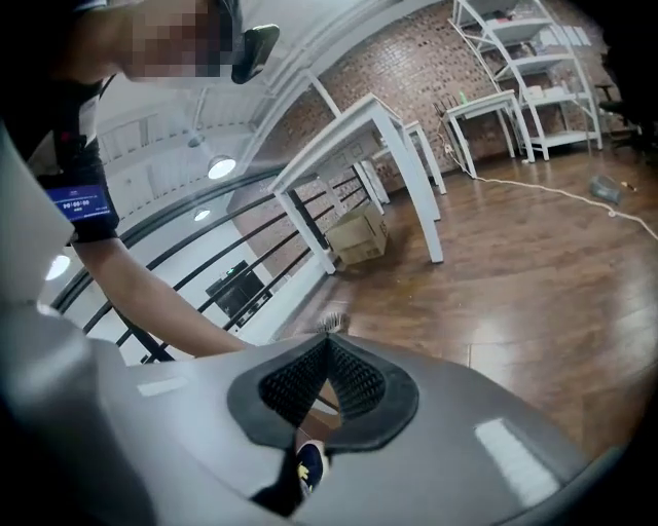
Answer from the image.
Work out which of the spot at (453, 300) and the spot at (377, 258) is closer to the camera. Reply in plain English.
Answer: Checking the spot at (453, 300) against the spot at (377, 258), the one with less depth is the spot at (453, 300).
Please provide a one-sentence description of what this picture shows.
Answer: A wide-angle view from above a grey gripper shows a person leaning in at the left, with white tables, a shelving unit, a brick wall and a brown wooden floor in the room beyond.
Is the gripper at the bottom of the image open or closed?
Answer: Mostly closed, with the tips together.
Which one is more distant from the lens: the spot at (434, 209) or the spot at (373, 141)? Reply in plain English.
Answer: Given the spot at (434, 209) and the spot at (373, 141), the farther one from the lens is the spot at (434, 209).
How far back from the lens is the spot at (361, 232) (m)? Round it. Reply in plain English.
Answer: The distance between the lens and the spot at (361, 232) is 0.89 metres.
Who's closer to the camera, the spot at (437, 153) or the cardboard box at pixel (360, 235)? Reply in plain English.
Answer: Weighing the spot at (437, 153) against the cardboard box at pixel (360, 235) for camera distance, the nearer is the cardboard box at pixel (360, 235).
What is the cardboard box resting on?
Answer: The cardboard box is resting on the wooden floor.
